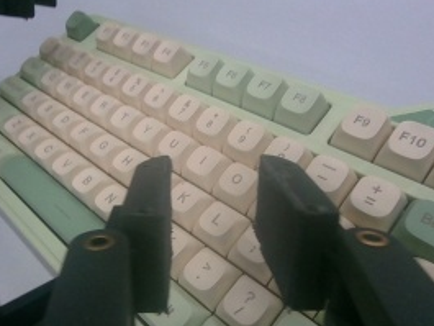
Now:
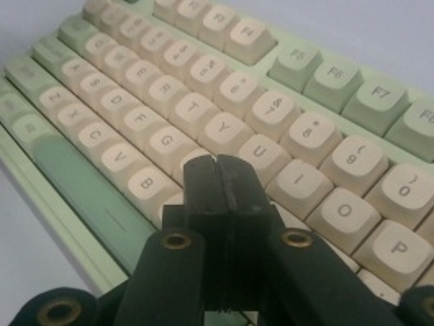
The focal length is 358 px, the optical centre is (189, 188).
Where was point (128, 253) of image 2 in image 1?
[72, 235]
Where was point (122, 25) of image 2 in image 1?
[70, 59]
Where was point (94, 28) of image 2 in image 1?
[48, 65]
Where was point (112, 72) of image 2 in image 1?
[62, 98]
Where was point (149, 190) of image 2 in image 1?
[89, 185]
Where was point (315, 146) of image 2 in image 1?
[215, 133]
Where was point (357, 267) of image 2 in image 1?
[248, 221]
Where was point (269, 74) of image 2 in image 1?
[186, 83]
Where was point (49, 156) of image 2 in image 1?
[12, 170]
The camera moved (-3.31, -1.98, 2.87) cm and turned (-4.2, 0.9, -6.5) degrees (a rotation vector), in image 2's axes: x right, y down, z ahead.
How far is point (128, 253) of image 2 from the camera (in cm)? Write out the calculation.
Same point in image 1: (72, 235)
Lens distortion: small
Corrected for the turn = (72, 235) rotated by (4.2, -0.9, 6.5) degrees = (63, 195)
Disparity in x = 63 - 128 = -65 px
Pixels from centre = 63 - 189 = -126 px
Depth = (focal length * move right - pixels from centre * move ahead) / disparity = (358 * (-3.31) - (-126) * 2.87) / (-65) = (-1184.98 - (-361.62)) / (-65) = -823.36 / (-65) = 12.7 cm
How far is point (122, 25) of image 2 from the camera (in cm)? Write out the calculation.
Same point in image 1: (70, 59)
Lens distortion: small
Corrected for the turn = (70, 59) rotated by (4.2, -0.9, 6.5) degrees = (77, 14)
Disparity in x = 77 - 122 = -45 px
Pixels from centre = 77 - 189 = -112 px
Depth = (focal length * move right - pixels from centre * move ahead) / disparity = (358 * (-3.31) - (-112) * 2.87) / (-45) = (-1184.98 - (-321.44)) / (-45) = -863.54 / (-45) = 19.2 cm
